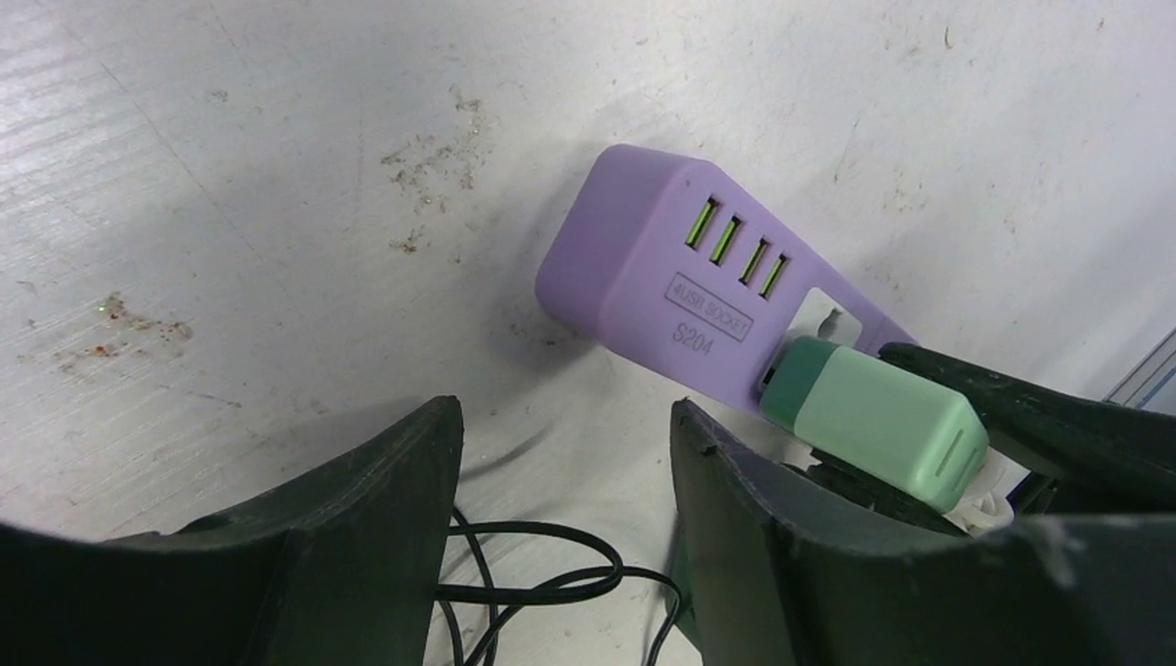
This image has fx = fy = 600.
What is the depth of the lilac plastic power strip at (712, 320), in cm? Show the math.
Physical size ~ 4.7 cm
Endpoints: (677, 381), (773, 217)
Size in the image = sqrt((773 - 677)**2 + (381 - 217)**2) = 190 px
Distance from the camera = focal length * physical size / size in the image = 600 * 4.7 / 190 = 14.8 cm
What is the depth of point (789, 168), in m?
0.190
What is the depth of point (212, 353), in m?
0.123
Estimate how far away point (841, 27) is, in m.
0.181
